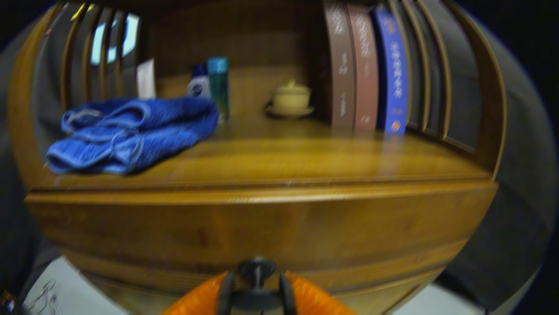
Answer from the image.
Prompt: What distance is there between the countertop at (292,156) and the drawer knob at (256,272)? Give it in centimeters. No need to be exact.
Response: 10

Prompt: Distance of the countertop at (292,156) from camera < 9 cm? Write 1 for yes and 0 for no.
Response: 0

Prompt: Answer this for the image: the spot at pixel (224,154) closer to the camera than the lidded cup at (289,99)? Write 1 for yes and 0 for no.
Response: 1

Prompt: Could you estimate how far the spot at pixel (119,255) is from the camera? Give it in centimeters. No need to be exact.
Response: 12

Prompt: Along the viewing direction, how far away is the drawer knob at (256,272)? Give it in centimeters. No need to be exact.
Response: 11

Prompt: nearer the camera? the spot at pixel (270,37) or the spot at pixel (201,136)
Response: spot at pixel (201,136)

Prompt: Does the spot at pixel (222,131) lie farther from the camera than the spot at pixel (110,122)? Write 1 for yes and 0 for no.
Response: 1

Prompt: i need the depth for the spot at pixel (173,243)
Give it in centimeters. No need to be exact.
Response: 11

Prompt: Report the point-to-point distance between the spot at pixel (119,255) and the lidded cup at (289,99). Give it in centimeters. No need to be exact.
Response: 34

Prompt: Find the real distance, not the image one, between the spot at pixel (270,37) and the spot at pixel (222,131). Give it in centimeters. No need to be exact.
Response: 29

